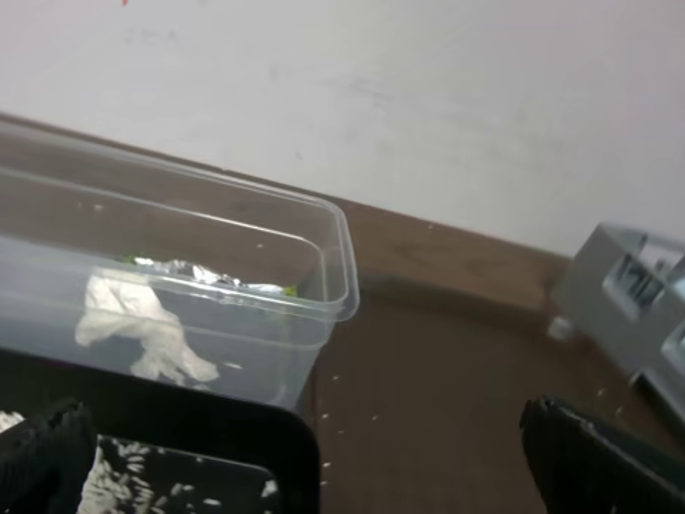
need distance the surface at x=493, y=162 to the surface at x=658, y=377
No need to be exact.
31 cm

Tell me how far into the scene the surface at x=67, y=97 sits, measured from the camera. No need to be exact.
53 cm

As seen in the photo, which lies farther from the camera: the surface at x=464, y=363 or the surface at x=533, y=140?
The surface at x=533, y=140

